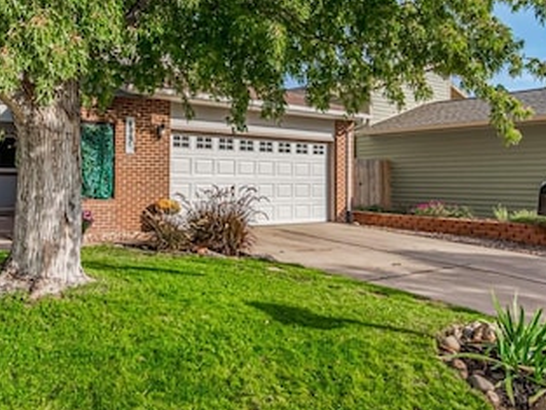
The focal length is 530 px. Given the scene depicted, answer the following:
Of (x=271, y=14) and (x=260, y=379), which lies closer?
(x=260, y=379)

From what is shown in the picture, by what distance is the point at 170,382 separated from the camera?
3.62 m

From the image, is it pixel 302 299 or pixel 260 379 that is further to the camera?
pixel 302 299

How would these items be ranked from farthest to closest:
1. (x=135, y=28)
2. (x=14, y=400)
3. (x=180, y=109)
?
1. (x=180, y=109)
2. (x=135, y=28)
3. (x=14, y=400)

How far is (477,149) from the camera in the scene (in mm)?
15077

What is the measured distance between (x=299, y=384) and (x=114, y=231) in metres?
7.09

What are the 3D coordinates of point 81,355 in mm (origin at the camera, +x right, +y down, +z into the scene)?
(-1428, 1103, 3917)

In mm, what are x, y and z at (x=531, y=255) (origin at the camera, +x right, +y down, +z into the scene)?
(4644, 878, 10339)

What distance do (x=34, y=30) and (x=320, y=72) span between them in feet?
11.6

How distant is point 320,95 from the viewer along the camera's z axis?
21.2 feet

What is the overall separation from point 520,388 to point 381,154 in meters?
14.3

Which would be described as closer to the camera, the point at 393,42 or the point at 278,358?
the point at 278,358

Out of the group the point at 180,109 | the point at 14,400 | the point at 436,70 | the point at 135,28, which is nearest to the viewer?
the point at 14,400

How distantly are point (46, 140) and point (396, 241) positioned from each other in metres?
8.11

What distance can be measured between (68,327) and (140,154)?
6.32m

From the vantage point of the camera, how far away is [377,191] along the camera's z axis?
55.3 ft

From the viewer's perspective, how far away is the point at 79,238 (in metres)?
5.61

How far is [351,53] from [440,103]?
12.0 m

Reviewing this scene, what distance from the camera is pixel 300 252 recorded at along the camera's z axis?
31.2 ft

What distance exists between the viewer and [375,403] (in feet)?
11.7

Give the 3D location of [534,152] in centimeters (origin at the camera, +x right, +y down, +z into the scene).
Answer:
(641, -135, 1387)

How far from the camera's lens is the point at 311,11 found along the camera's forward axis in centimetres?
533

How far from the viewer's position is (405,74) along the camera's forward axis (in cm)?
616
